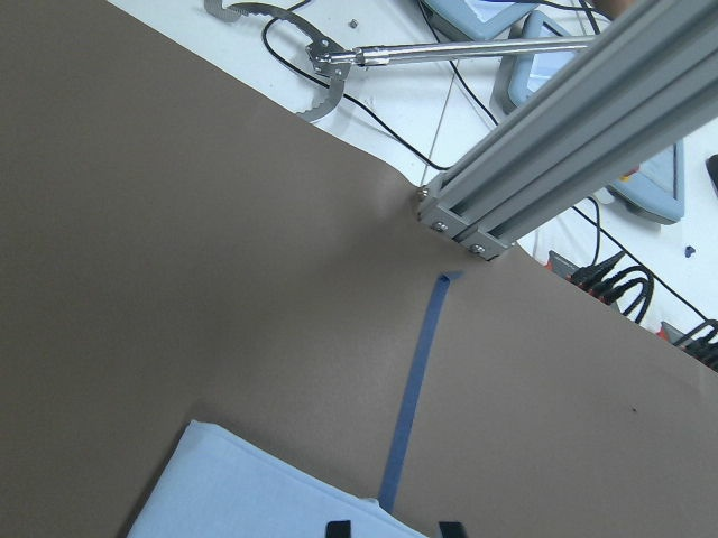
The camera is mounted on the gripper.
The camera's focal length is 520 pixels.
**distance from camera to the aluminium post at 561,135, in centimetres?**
27.4 centimetres

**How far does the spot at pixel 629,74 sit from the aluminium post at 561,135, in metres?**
0.044 metres

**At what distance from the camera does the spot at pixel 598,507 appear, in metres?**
0.339 metres

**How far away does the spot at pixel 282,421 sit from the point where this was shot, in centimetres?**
26.5 centimetres

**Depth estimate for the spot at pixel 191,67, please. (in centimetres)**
32.5 centimetres

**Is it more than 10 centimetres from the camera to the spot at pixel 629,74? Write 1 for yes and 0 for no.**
1

